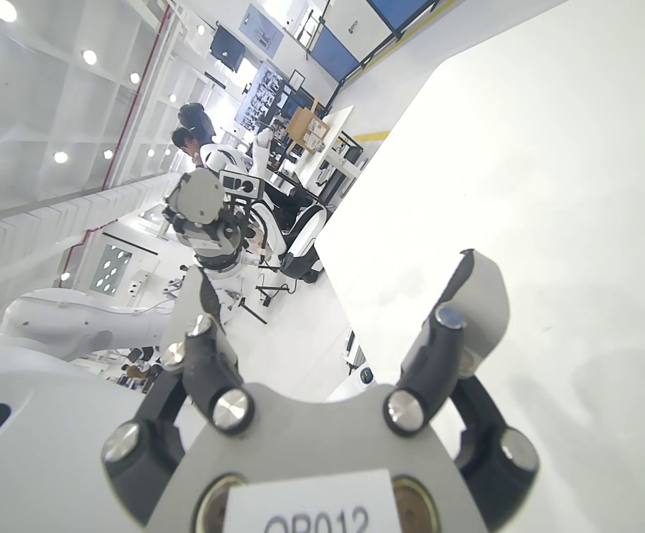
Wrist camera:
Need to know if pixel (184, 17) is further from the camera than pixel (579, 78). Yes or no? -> yes
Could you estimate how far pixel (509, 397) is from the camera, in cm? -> 19.3
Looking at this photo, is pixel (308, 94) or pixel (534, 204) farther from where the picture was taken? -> pixel (308, 94)
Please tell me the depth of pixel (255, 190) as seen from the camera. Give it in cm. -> 35.4
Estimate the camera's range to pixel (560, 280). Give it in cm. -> 20.0
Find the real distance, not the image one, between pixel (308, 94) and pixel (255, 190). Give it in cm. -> 513.5
